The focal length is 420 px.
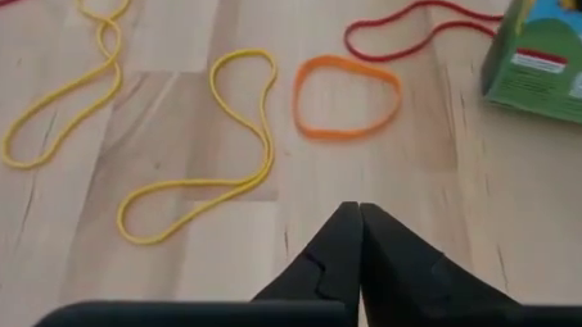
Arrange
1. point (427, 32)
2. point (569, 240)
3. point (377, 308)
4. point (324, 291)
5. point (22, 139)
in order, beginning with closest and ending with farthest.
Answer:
point (324, 291) < point (377, 308) < point (569, 240) < point (22, 139) < point (427, 32)

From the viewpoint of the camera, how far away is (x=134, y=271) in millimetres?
192

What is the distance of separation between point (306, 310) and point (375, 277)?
49 mm

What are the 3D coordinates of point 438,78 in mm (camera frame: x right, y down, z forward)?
(88, -50, 238)

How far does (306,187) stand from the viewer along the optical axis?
209 mm

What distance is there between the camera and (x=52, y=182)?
0.214 metres

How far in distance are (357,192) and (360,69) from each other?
7.9cm

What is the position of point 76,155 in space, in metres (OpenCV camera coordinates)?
(-0.108, -0.004, 0.220)

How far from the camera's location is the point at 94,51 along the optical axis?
0.253m

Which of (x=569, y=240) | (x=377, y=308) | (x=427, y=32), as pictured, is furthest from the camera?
(x=427, y=32)

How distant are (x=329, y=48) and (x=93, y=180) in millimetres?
149

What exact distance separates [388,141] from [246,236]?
8.9 centimetres

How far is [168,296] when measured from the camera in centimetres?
18.7

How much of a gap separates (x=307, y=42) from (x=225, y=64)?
0.169ft

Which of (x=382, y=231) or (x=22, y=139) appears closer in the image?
(x=382, y=231)

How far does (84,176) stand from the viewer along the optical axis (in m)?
0.215

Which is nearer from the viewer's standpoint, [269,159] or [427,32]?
[269,159]

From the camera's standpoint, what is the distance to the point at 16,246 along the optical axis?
7.85 inches

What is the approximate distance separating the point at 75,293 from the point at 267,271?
0.272 ft

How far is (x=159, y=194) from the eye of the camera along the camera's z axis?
0.686 feet

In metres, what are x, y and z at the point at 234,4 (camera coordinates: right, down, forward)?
(-0.036, -0.103, 0.270)

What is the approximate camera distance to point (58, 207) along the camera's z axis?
0.208 m
